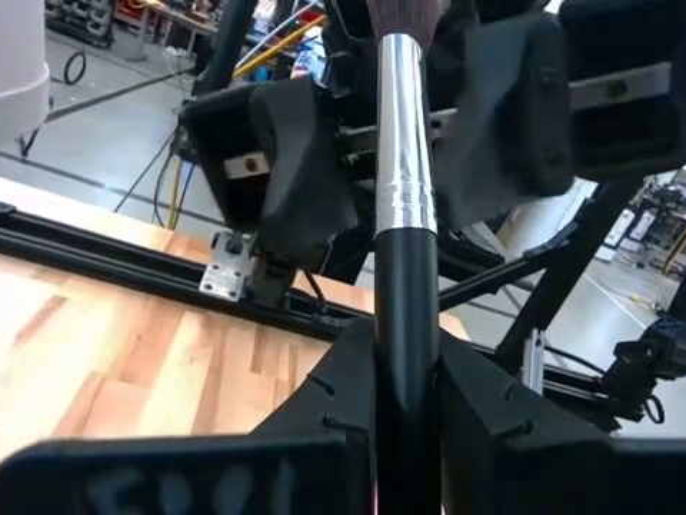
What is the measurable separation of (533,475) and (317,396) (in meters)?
0.03

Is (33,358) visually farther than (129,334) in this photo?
No

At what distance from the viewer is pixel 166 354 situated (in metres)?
0.49

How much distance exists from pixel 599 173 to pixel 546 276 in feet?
1.58

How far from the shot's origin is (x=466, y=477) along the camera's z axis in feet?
0.24

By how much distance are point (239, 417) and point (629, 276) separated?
5.07 m

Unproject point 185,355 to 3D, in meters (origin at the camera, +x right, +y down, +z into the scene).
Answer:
(-0.167, 0.104, 0.495)

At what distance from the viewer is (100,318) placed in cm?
49.7

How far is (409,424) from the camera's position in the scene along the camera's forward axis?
0.08 meters

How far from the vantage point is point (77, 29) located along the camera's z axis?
4.97 meters

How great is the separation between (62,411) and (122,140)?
3.41m

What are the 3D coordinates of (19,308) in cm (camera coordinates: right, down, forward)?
(-31.9, 5.0, 46.6)

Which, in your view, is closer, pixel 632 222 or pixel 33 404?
pixel 33 404

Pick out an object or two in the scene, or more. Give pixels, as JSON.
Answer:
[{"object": "makeup brush", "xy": [399, 158]}]

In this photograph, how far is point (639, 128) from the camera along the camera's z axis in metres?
0.15

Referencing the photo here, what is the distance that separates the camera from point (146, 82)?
468.0 cm

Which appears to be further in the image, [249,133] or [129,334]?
[129,334]

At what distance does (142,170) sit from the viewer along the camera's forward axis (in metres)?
3.04
